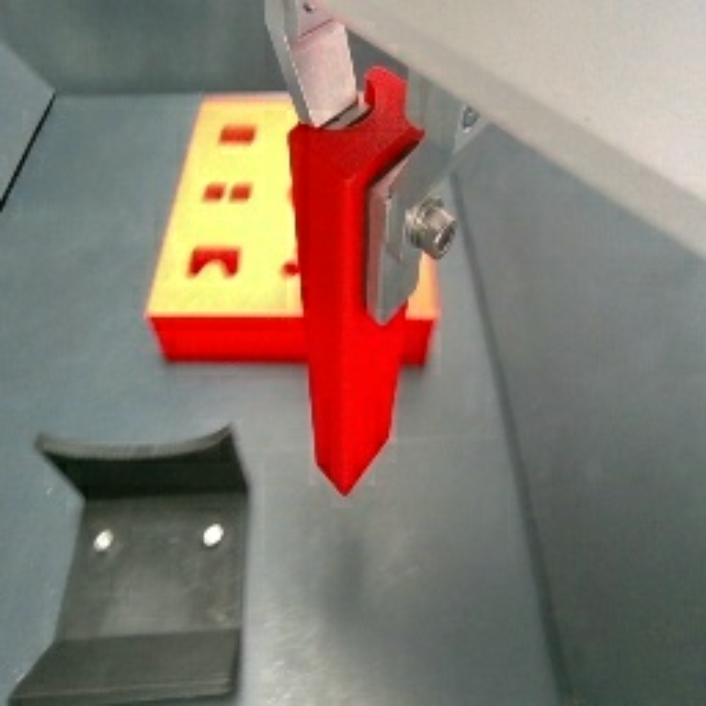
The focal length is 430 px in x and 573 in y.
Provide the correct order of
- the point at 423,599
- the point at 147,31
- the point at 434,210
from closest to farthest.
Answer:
the point at 434,210 < the point at 423,599 < the point at 147,31

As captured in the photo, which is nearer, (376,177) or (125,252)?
(376,177)

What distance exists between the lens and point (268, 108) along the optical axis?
1.511 feet

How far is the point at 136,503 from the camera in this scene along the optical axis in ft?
1.020

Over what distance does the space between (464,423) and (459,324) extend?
7.9cm

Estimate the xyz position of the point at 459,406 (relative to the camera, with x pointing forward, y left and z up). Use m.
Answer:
(0.362, -0.096, -0.034)

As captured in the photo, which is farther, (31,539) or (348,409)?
(31,539)

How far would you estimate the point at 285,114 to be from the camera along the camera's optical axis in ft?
1.499

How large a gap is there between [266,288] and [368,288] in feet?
0.699

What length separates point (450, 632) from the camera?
0.936ft

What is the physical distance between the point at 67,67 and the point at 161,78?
112mm

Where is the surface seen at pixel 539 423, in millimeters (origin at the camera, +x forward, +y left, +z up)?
(329, -149, -41)

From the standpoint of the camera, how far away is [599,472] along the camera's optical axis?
0.937 ft

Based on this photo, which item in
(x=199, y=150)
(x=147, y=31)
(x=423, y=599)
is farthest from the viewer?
(x=147, y=31)

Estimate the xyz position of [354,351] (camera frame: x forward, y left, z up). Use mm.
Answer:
(170, -4, 0)

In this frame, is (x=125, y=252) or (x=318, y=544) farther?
(x=125, y=252)

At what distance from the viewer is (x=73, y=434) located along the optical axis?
1.122 feet

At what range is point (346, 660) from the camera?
27.7cm

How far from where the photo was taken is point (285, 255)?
0.365 meters

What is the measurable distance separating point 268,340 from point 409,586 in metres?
0.178

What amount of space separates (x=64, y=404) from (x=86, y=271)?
114mm

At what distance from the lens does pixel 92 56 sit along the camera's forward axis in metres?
0.527

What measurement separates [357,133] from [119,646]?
0.891ft
